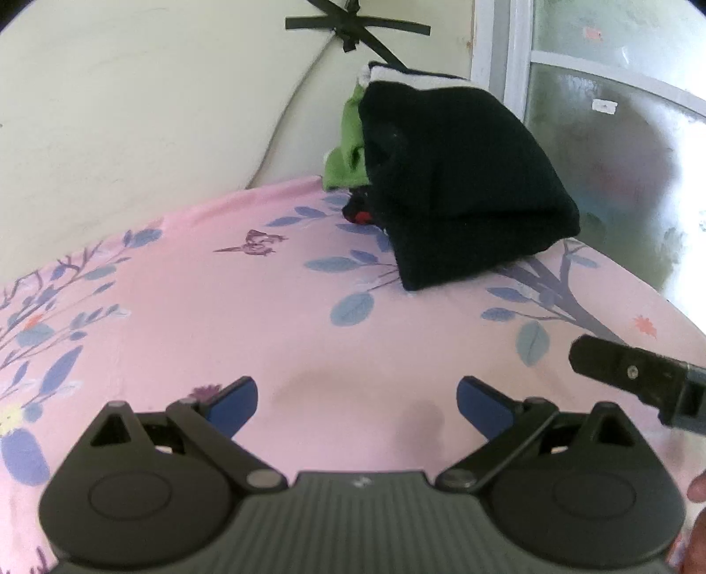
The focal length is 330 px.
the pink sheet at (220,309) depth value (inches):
9
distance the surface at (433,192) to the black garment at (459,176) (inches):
1
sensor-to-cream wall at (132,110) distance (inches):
11
